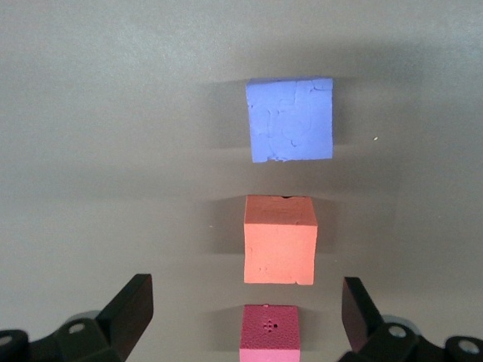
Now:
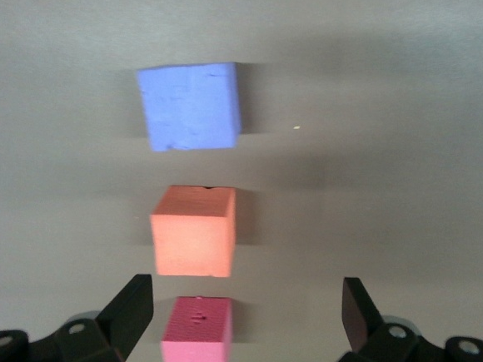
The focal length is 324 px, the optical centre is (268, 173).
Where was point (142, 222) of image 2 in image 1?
[219, 231]
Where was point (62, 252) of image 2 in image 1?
[136, 260]
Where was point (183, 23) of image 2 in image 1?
[274, 40]
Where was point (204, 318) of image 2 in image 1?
[275, 326]
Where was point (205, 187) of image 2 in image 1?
[282, 197]
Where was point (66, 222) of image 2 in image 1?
[143, 231]
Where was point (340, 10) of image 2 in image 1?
[425, 27]
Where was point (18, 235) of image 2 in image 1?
[96, 243]
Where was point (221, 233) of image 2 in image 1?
[310, 241]
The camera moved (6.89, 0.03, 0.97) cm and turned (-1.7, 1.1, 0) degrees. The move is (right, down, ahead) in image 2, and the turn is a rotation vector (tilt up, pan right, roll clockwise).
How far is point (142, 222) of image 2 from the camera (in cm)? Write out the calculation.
In image 1: (219, 231)
Lens distortion: small
Without the rotation = (219, 231) rotated by (1.7, -1.1, 0) degrees = (213, 221)
Shift in x = 213 − 142 = 71 px
Pixels from centre = 213 − 268 = -55 px
Depth = (focal length × move right − pixels from centre × move ahead) ÷ shift = (324 × 6.89 − (-55) × 0.97) ÷ 71 = (2232.36 − (-53.35)) ÷ 71 = 2285.71 ÷ 71 = 32.2 cm
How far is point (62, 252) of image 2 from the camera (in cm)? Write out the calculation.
In image 1: (136, 260)
Lens distortion: small
Without the rotation = (136, 260) rotated by (1.7, -1.1, 0) degrees = (130, 250)
Shift in x = 130 − 62 = 68 px
Pixels from centre = 130 − 268 = -138 px
Depth = (focal length × move right − pixels from centre × move ahead) ÷ shift = (324 × 6.89 − (-138) × 0.97) ÷ 68 = (2232.36 − (-133.86)) ÷ 68 = 2366.22 ÷ 68 = 34.8 cm
